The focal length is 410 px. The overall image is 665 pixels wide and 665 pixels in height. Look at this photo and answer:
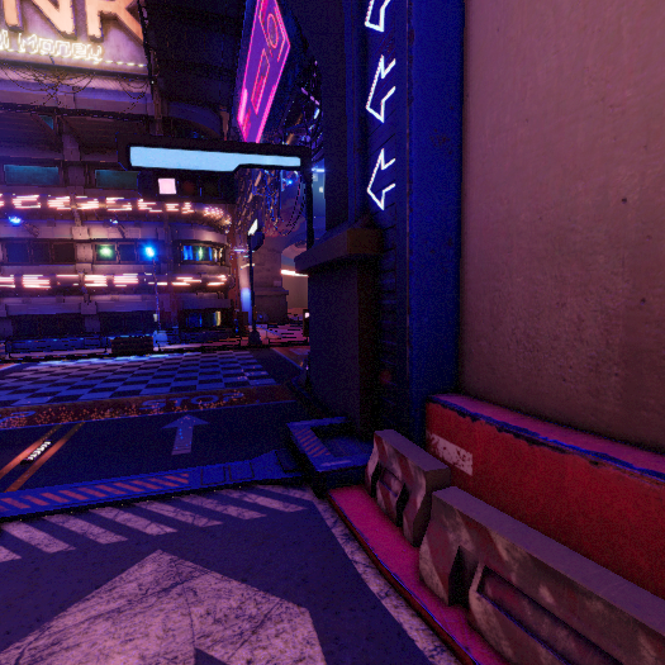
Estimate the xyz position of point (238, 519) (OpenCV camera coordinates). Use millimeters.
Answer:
(-1279, 2562, 5335)

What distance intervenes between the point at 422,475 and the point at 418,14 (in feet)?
19.9

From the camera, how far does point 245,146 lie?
11872 mm

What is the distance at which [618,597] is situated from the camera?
8.20 feet

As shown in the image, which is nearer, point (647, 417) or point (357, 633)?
point (357, 633)

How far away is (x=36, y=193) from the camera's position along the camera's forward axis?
81.8 ft

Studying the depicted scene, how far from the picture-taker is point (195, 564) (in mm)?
4412

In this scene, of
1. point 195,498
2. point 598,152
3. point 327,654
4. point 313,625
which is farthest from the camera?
point 195,498

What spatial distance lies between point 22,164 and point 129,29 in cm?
1029

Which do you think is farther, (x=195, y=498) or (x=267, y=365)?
(x=267, y=365)

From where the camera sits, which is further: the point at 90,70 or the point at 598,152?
the point at 90,70

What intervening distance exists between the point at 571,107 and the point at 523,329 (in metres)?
2.44

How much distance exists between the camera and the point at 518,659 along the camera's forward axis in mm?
2902

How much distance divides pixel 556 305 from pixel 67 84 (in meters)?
30.8

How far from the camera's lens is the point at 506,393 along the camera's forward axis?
5.47 meters

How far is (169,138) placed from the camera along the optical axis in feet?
37.0

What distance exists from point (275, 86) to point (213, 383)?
12.7 metres

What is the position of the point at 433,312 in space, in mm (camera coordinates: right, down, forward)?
(1525, -284, 6201)

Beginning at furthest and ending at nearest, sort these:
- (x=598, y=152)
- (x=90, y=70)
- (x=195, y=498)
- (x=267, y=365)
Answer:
(x=90, y=70) > (x=267, y=365) > (x=195, y=498) > (x=598, y=152)

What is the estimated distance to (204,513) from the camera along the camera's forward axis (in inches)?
217

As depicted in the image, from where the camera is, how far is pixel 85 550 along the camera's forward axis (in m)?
4.70

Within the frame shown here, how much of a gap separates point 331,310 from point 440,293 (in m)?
3.44

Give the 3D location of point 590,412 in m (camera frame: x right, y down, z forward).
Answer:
(2.78, 0.88, 4.40)
